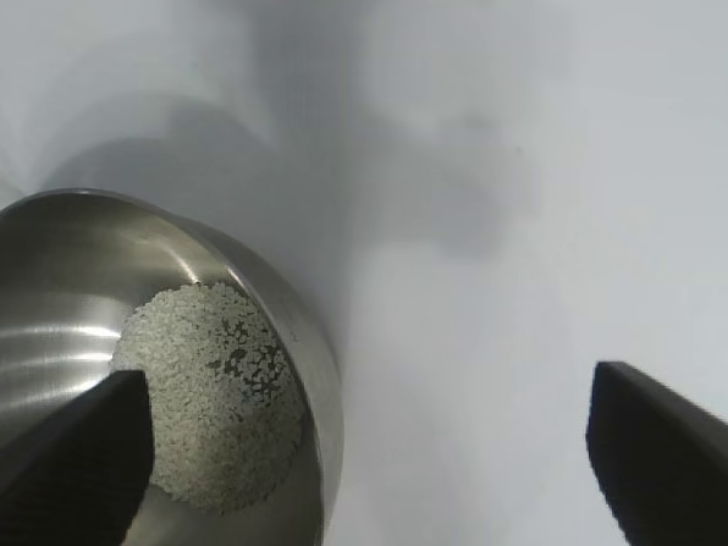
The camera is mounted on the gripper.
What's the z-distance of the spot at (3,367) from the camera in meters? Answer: 0.277 m
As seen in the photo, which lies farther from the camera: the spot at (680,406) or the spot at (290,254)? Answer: the spot at (290,254)
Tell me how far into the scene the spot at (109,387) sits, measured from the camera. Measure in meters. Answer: 0.108 m
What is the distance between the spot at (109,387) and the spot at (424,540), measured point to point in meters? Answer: 0.217 m
